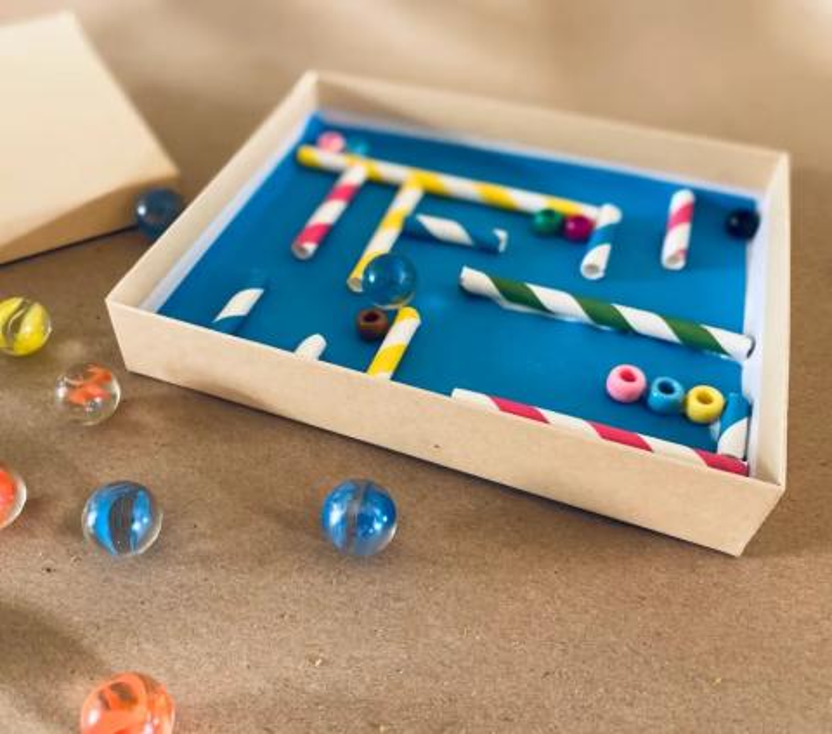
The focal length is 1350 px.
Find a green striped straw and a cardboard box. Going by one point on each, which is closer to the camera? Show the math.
Green striped straw: at (602, 313), depth ~ 36.7 cm
Cardboard box: at (456, 422), depth ~ 32.7 cm
Compare the depths: 32.7 < 36.7
Closer to the camera: cardboard box
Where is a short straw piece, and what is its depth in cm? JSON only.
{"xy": [444, 184], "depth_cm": 41.5}
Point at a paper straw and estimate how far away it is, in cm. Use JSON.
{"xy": [600, 431], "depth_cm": 33.3}
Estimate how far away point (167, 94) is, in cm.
48.6
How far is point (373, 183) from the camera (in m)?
0.42
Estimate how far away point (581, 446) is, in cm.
31.8
